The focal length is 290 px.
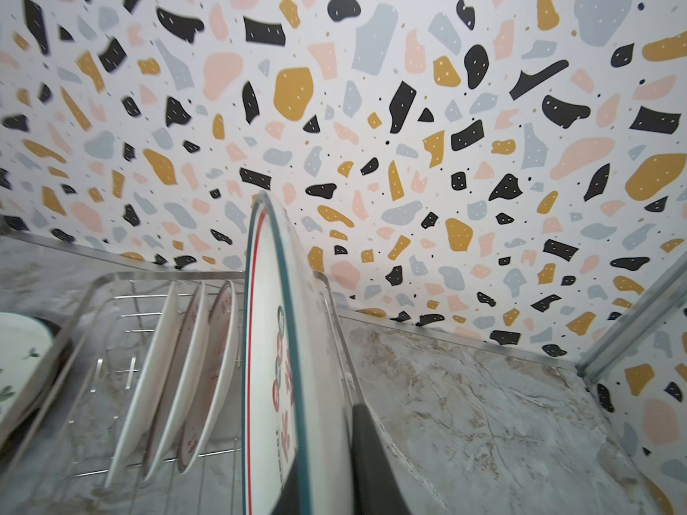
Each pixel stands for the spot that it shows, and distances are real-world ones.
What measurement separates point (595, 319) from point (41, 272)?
0.98 metres

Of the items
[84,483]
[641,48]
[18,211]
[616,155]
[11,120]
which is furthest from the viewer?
[18,211]

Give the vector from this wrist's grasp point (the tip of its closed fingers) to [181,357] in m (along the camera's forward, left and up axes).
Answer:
(0.150, 0.135, -0.030)

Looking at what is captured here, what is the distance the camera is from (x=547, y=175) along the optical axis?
413 millimetres

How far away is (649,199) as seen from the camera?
16.19 inches

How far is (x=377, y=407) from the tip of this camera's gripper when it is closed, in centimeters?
36.0

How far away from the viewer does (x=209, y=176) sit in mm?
473

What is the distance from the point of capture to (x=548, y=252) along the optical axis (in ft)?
1.55

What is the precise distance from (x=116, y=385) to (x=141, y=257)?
28.2cm

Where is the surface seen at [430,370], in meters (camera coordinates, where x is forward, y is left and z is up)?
(0.485, -0.145, -0.176)

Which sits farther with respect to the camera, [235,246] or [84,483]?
[235,246]

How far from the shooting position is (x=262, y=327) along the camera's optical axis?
0.18m

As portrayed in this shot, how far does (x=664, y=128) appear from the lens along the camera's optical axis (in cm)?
36.5

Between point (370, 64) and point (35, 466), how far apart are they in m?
0.57

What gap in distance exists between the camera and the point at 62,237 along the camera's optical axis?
57.4 centimetres

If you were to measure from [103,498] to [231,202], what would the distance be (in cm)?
38.1

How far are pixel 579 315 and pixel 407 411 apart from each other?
367 millimetres

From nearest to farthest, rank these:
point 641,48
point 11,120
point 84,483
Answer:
1. point 84,483
2. point 641,48
3. point 11,120

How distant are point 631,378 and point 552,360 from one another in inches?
4.38

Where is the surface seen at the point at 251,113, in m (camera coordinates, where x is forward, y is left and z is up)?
(0.414, 0.133, 0.195)

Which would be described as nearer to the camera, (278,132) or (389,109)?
(389,109)

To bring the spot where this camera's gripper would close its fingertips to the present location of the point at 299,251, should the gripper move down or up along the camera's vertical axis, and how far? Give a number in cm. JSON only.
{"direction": "up", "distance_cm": 5.2}

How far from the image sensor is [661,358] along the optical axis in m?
0.47

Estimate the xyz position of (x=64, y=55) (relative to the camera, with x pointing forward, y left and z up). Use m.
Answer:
(0.398, 0.393, 0.266)

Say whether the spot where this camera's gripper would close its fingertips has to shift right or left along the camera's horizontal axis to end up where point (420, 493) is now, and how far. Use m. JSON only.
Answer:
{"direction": "right", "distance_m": 0.093}

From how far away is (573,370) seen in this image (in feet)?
1.86

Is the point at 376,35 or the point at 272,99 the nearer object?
the point at 376,35
